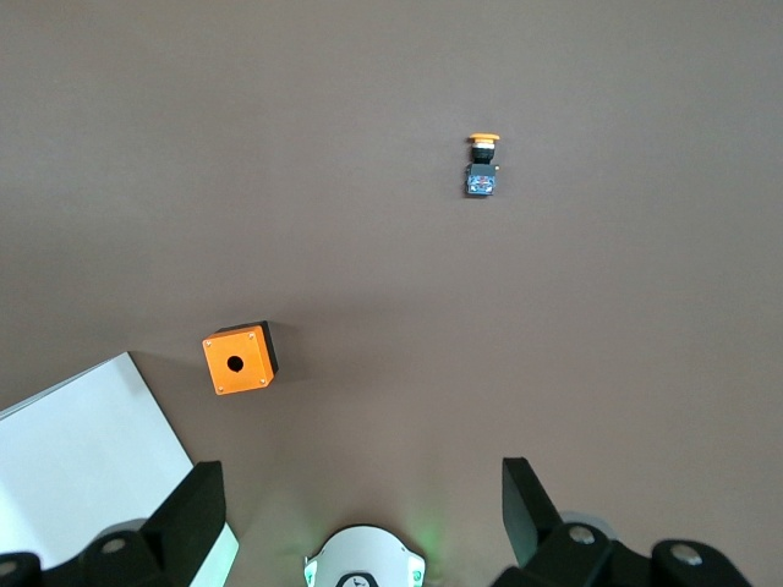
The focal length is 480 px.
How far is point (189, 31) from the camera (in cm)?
60.5
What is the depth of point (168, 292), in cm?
66.8
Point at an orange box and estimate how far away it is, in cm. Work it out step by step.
Position in the image: (240, 351)
Endpoints: (208, 367), (273, 350)
Apparent size = √((273 − 208)² + (367 − 350)²) = 67 px
True size ≈ 8.6 cm
Distance from the camera = focal length × true size ÷ apparent size = 480 × 8.6 ÷ 67 = 61.6 cm
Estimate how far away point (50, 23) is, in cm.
60.4
